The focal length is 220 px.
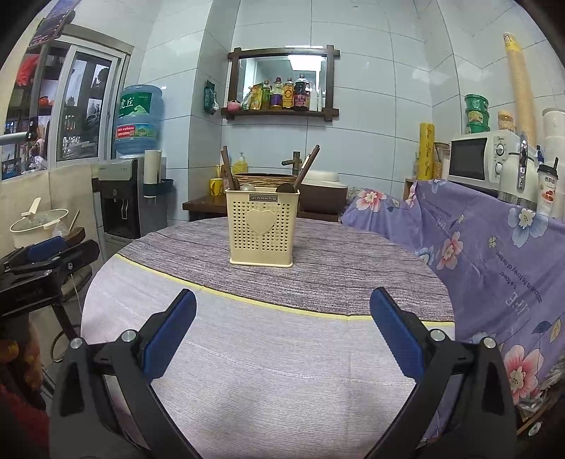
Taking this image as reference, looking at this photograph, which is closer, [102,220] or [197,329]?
[197,329]

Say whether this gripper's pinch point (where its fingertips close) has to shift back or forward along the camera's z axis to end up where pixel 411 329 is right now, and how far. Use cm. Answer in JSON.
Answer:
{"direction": "back", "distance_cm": 6.1}

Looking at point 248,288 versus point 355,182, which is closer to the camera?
point 248,288

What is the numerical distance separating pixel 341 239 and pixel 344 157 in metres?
0.891

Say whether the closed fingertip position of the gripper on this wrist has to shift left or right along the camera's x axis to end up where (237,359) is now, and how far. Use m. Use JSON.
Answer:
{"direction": "left", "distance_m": 0.054}

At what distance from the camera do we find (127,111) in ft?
2.569

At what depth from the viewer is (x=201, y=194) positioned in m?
1.270

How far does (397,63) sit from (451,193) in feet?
3.507

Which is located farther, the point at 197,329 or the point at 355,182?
the point at 355,182

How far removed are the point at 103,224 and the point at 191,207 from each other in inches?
22.98

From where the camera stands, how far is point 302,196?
0.972 metres

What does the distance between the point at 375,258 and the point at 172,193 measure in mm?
1119

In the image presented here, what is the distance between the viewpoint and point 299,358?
220 mm

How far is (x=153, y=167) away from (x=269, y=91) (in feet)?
2.826

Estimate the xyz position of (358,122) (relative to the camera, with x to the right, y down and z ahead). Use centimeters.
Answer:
(49.4, -69.3, 124.2)

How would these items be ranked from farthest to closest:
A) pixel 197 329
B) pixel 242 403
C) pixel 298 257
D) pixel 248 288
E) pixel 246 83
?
pixel 246 83
pixel 298 257
pixel 248 288
pixel 197 329
pixel 242 403

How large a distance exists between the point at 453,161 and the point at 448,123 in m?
0.346

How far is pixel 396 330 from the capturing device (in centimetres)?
7.6

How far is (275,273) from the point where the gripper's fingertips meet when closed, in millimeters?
297

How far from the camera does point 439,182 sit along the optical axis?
849 mm

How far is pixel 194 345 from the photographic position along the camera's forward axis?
22.6 centimetres

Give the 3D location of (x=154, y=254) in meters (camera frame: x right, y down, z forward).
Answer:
(-0.311, 0.064, 0.458)

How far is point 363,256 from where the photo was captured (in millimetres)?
514

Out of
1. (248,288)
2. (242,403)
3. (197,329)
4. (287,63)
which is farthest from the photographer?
(287,63)

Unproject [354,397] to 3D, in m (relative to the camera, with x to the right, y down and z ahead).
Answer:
(0.072, 0.172, 0.161)

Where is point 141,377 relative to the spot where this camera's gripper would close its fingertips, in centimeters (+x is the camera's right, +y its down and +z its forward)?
(-4.4, 0.9, -8.6)

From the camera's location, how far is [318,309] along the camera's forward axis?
1.040 ft
